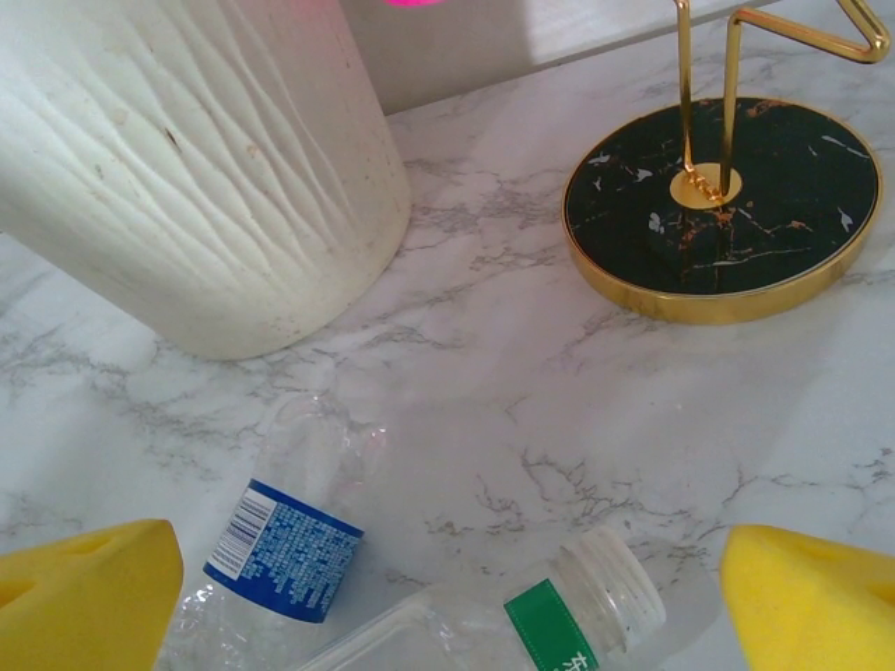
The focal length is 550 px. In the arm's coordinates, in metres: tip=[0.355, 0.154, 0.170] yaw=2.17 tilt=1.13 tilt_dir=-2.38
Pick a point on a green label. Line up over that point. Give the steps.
Green label: at (539, 615)
Going straight down, the gripper lands at: (570, 656)
Offset right in the picture ~ -0.008 m
Offset up in the picture ~ 0.013 m
Picture right, in the arm's axes = (cos(yaw), sin(yaw)) = (cos(2.17), sin(2.17)) = (-0.564, 0.826)
Picture up, in the arm's axes = (-sin(yaw), cos(yaw)) = (-0.826, -0.564)
Move = offset right * picture right + offset up * picture up = -0.008 * (-0.564, 0.826) + 0.013 * (-0.826, -0.564) = (-0.006, -0.014) m
New position = tip + move = (0.355, 0.154) + (-0.006, -0.014) = (0.349, 0.140) m
Distance to move = sqrt((-0.006)**2 + (-0.014)**2) = 0.015 m
Already lined up (within 0.02 m)? 0.015 < 0.02, so yes
